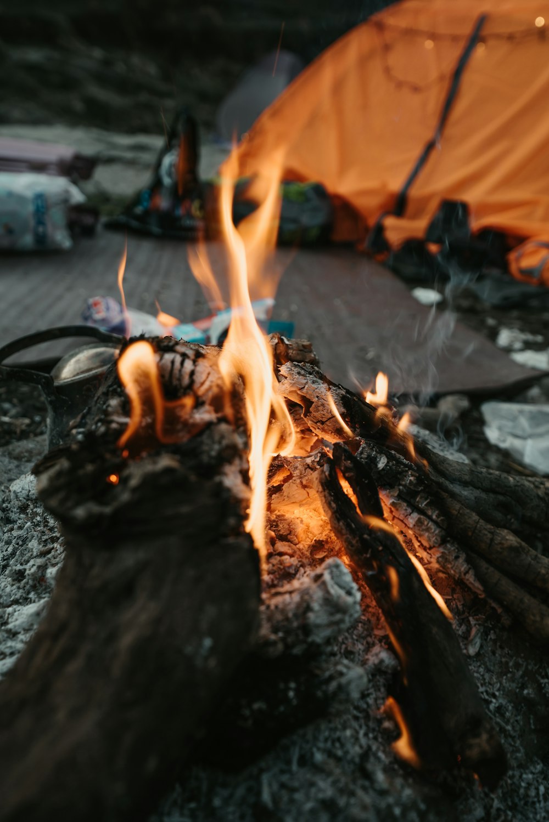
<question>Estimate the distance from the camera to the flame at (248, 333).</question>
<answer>0.598 m</answer>
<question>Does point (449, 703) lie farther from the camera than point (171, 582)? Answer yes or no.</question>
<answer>Yes</answer>
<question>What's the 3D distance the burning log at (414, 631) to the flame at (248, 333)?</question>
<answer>0.294 m</answer>
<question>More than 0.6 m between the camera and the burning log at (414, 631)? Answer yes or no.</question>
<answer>No</answer>
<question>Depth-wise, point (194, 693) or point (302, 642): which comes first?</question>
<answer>Point (194, 693)</answer>
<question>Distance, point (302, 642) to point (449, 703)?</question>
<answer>0.111 m</answer>
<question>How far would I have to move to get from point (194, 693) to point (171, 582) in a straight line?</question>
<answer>0.061 m</answer>
